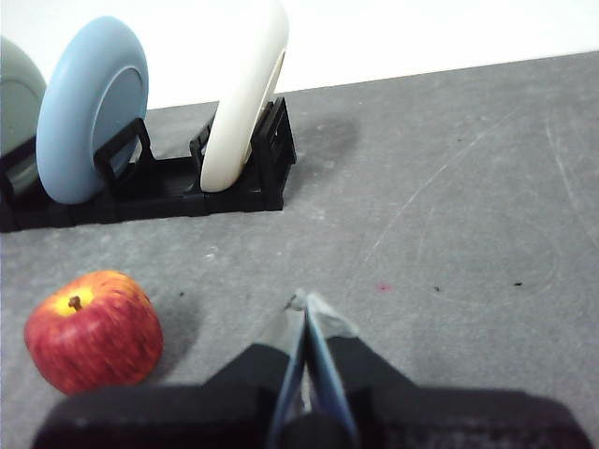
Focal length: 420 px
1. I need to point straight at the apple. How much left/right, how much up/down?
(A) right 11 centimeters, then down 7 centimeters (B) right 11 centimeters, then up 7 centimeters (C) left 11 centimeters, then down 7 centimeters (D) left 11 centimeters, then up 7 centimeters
(C)
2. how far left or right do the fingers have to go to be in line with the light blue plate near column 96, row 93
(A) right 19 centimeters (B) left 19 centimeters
(B)
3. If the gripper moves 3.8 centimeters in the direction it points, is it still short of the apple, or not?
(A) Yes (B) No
(A)
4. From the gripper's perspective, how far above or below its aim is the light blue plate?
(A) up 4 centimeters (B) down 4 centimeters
(A)
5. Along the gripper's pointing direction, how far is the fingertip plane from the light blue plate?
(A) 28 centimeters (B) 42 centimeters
(A)
